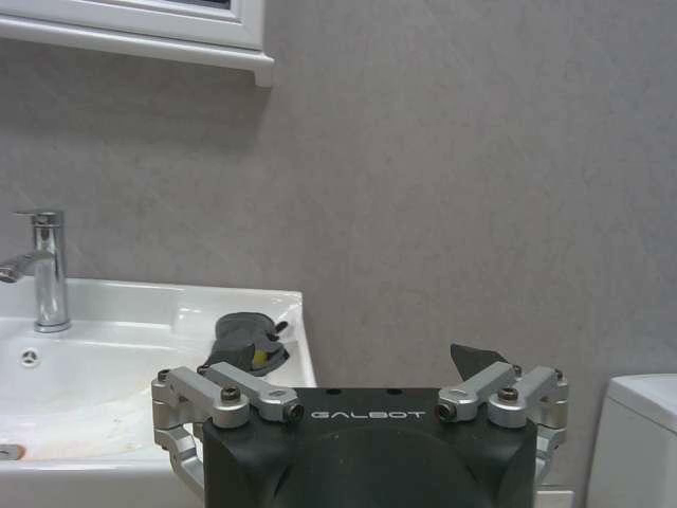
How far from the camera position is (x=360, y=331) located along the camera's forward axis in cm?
82.1

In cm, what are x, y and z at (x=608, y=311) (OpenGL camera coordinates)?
(59.6, -11.7, -87.3)

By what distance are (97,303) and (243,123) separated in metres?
0.405

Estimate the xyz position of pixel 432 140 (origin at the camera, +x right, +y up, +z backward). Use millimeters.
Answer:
(191, 224, -780)

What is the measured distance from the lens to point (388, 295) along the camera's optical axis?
0.818m

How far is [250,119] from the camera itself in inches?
28.82

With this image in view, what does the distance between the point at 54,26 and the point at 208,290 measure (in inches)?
17.76

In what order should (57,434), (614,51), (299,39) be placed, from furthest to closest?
(614,51) > (299,39) > (57,434)

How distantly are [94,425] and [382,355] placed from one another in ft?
1.675

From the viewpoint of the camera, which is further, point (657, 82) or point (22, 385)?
point (657, 82)

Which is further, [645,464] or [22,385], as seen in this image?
[645,464]

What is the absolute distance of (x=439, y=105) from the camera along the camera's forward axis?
2.534ft

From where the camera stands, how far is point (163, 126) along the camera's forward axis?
713mm

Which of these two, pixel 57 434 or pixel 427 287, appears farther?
pixel 427 287

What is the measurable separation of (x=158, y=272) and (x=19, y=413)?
0.945ft

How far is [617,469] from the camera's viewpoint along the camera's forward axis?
2.770 ft

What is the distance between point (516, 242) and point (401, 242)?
24.2cm

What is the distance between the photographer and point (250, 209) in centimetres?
75.6

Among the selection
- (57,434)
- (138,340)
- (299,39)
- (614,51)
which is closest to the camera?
(57,434)

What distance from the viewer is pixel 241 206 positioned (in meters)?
0.753

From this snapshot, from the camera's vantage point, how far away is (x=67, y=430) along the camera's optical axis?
1.905ft

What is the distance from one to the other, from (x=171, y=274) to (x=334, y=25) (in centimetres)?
53.7

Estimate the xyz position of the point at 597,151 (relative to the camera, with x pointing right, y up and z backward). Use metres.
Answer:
(0.540, 0.215, -0.825)
